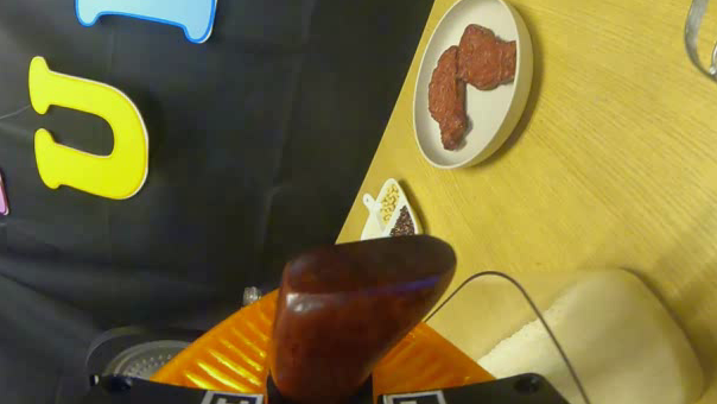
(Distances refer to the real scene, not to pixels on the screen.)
**How far are the spot at pixel x=594, y=40 and the spot at pixel x=14, y=86 from each other? A rough figure will do. Say it as you would aloud.**
Ninety-seven centimetres

**Is it more than 36 centimetres from the camera to the spot at pixel x=594, y=40? (yes/no)**
No

**the spot at pixel x=49, y=18 or the spot at pixel x=508, y=202 nearer to camera**
The spot at pixel x=508, y=202

**I want the one farther from the camera, the spot at pixel x=562, y=48 or the spot at pixel x=14, y=86.**
The spot at pixel x=14, y=86

**How far off is the spot at pixel x=430, y=4 from whoever took this picture? A rough figure will do. Say it as you would aloud.**
Fifty-five centimetres

**Find the distance between the spot at pixel x=332, y=103 and the camera. A rough figure will do. Say it as you would aloud.**
Sixty-five centimetres

**In the actual world, the spot at pixel x=508, y=202 is how far from the spot at pixel x=332, y=103? A rough figure will do. Say it as you would aloud.**
Forty-one centimetres

